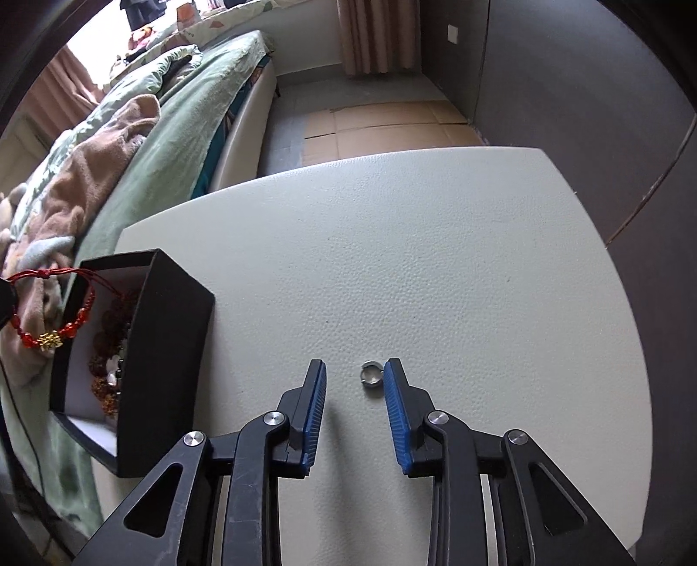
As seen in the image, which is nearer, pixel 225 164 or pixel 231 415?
pixel 231 415

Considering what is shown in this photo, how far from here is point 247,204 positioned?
0.615ft

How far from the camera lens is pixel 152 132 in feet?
1.018

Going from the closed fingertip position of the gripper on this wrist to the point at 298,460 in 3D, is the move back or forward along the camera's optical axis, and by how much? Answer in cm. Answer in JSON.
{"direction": "back", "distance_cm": 6.5}

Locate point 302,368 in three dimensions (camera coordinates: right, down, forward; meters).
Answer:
(-0.027, 0.036, 0.136)

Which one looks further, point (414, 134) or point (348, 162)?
point (414, 134)

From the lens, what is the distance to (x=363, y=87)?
1.065 meters

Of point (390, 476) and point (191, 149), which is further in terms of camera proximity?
point (191, 149)

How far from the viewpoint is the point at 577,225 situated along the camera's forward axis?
144mm

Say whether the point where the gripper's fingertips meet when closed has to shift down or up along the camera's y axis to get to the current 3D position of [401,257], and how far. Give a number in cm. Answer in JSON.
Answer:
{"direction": "up", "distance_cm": 6.1}

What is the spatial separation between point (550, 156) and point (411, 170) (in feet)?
2.073

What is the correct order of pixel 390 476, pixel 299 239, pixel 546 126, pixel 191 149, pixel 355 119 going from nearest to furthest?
pixel 390 476 < pixel 299 239 < pixel 191 149 < pixel 546 126 < pixel 355 119

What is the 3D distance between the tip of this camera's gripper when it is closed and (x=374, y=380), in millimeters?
10

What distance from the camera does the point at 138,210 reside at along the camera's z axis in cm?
24.3

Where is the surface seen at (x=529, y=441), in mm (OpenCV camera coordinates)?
(53, 42, 59)

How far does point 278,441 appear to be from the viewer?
0.071m

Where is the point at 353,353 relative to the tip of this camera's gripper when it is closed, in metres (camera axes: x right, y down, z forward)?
(-0.001, -0.009, 0.007)

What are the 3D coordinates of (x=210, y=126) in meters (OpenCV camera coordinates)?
(-0.304, -0.370, 0.425)

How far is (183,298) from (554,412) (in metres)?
0.214

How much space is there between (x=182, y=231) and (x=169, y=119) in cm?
37.2

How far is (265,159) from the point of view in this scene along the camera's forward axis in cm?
89.8

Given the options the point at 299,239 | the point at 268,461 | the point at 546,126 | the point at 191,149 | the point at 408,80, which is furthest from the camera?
the point at 408,80

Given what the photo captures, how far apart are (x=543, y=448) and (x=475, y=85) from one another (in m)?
1.135

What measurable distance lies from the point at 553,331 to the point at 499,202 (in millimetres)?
95

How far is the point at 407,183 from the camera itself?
0.175 meters

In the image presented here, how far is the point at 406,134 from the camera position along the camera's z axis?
0.860m

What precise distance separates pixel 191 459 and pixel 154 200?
36.0 centimetres
